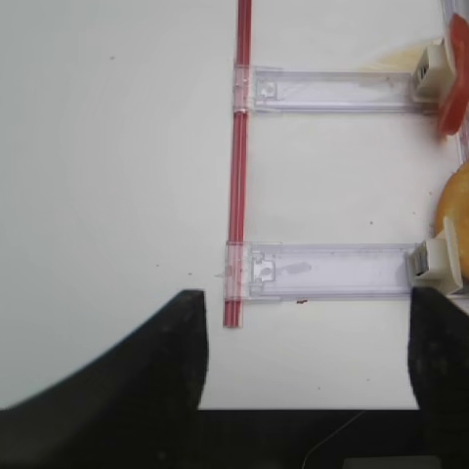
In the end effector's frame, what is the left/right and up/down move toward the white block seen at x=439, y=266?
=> right by 3.0 inches / down by 2.3 inches
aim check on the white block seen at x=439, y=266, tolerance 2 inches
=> nope
